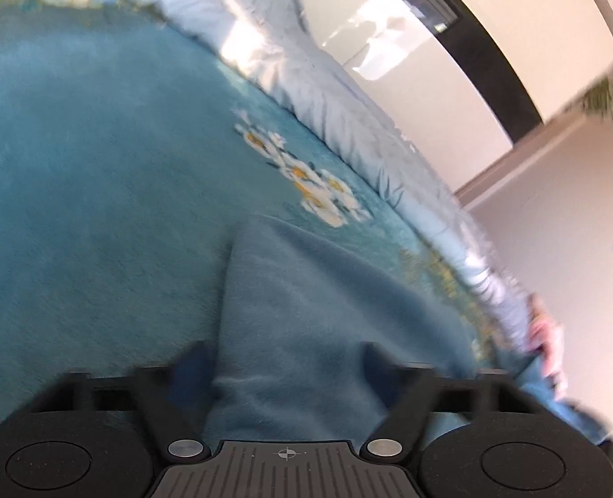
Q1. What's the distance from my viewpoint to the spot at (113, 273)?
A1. 14.2 centimetres

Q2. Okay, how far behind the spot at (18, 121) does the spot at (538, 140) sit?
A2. 270.8 centimetres

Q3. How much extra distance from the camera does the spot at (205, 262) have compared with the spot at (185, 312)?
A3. 3.3 centimetres

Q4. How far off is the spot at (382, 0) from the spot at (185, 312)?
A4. 181.4 centimetres

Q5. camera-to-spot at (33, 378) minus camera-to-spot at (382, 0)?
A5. -124.7 centimetres

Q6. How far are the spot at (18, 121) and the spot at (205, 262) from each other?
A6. 15.6 centimetres

